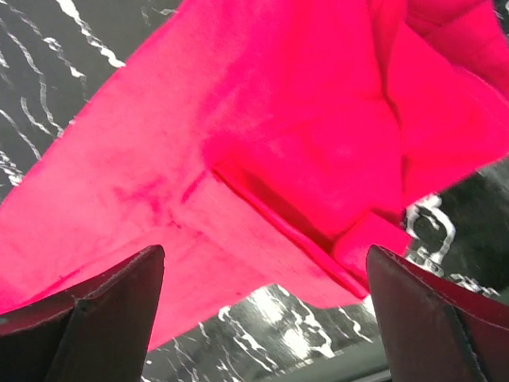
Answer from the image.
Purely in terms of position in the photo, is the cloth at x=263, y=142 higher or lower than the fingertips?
Higher.
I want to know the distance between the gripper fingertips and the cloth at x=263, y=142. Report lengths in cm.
11.8 centimeters.
